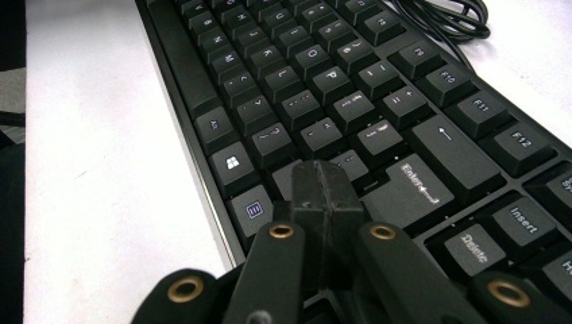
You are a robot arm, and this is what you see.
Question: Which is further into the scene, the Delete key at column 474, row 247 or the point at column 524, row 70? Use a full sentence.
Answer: As for the Delete key at column 474, row 247 and the point at column 524, row 70, the farther away is the point at column 524, row 70.

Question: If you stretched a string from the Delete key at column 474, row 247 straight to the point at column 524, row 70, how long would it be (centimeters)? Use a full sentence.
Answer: Measured in 3D, the distance from the Delete key at column 474, row 247 to the point at column 524, row 70 is 11.0 cm.

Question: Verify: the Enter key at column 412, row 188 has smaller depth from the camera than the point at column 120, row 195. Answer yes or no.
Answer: yes

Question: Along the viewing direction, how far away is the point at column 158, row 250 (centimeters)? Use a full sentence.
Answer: The point at column 158, row 250 has a depth from the camera of 12.9 cm.

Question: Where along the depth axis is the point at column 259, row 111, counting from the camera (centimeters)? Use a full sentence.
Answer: By my estimate, the point at column 259, row 111 is 13.5 cm from the camera.

